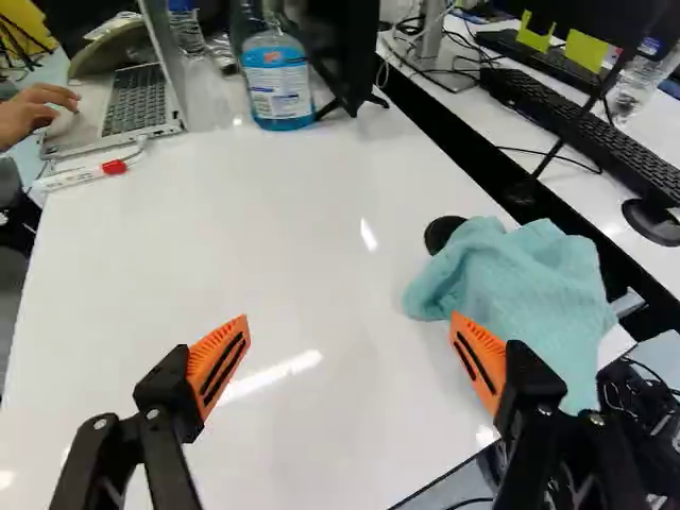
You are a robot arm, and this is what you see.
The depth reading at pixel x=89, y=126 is 42.0 cm.
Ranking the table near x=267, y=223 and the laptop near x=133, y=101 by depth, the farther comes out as the laptop.
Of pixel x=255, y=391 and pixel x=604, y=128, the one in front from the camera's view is pixel x=255, y=391.
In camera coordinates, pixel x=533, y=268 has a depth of 20.2 cm.
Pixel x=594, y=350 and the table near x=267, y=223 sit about 35.5 cm from each other.
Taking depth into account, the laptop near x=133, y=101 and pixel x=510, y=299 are 68.3 cm apart.
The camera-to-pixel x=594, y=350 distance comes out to 20.3 cm.
